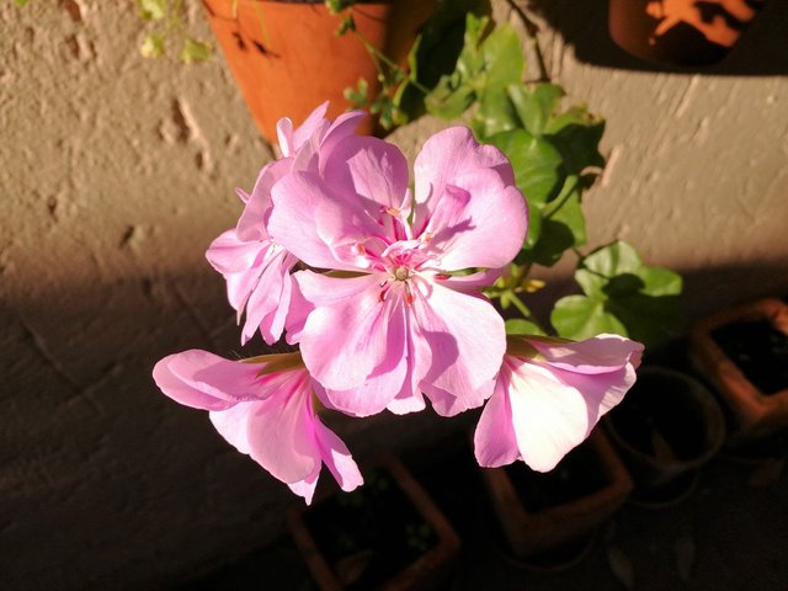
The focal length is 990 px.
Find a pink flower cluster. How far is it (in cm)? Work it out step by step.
Location: (387, 308)
Edges: (209, 256), (634, 378)
Apparent size = sqrt((634 - 209)^2 + (378 - 256)^2) = 442 px
Real size: about 8.8 cm
Distance from the camera = focal length * real size / apparent size = 990 * 8.8 / 442 = 19.7 cm
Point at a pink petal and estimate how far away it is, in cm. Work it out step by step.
Location: (457, 346)
Edges: (446, 287), (468, 408)
Apparent size = sqrt((468 - 446)^2 + (408 - 287)^2) = 123 px
Real size: about 2.4 cm
Distance from the camera = focal length * real size / apparent size = 990 * 2.4 / 123 = 19.3 cm
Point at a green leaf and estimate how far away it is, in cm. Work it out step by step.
Location: (623, 296)
Edges: (557, 304), (679, 302)
Apparent size = sqrt((679 - 557)^2 + (304 - 302)^2) = 122 px
Real size: about 3.8 cm
Distance from the camera = focal length * real size / apparent size = 990 * 3.8 / 122 = 30.8 cm
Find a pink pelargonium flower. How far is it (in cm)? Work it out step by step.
Location: (402, 270)
Edges: (392, 410), (429, 139)
Apparent size = sqrt((429 - 392)^2 + (410 - 139)^2) = 274 px
Real size: about 5.3 cm
Distance from the camera = focal length * real size / apparent size = 990 * 5.3 / 274 = 19.1 cm
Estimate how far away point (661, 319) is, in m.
0.31
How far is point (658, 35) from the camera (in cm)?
27.0
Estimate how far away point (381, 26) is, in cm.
23.0
